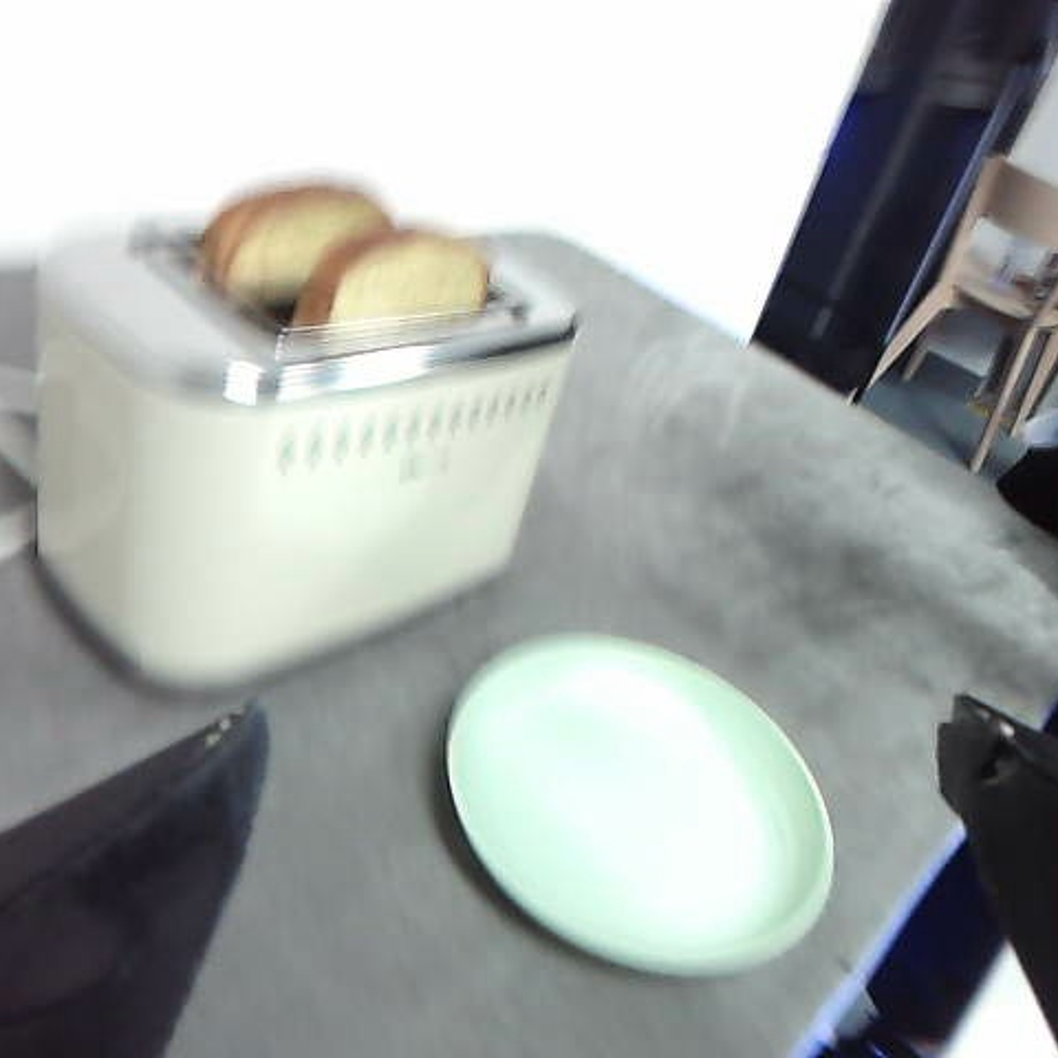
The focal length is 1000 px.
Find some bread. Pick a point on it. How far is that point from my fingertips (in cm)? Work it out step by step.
Where the fingertips would meet: at (608, 732), depth ≈ 13.3 cm
Bread: at (389, 274), depth ≈ 45.0 cm
Ahead = object depth - fingertip depth = 45.0 - 13.3 = 31.7 cm
Right of the fingertips ≈ -9.9 cm
Down from the fingertips ≈ -14.2 cm
Total distance = sqrt(ahead^2 + right^2 + down^2) = sqrt(31.7^2 + (-9.9)^2 + (-14.2)^2) = 36.1 cm
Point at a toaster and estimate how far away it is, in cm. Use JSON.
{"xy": [263, 486], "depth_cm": 42.6}
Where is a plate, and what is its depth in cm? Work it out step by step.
Position in the image: (633, 803)
Edge pixels: (454, 714), (825, 899)
Size in the image = sqrt((825 - 454)^2 + (899 - 714)^2) = 415 px
Real size ≈ 20.4 cm
Distance from the camera = focal length * real size / size in the image = 1000 * 20.4 / 415 = 49.2 cm
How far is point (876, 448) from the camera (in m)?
0.986
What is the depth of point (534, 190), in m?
1.220
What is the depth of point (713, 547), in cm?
74.9
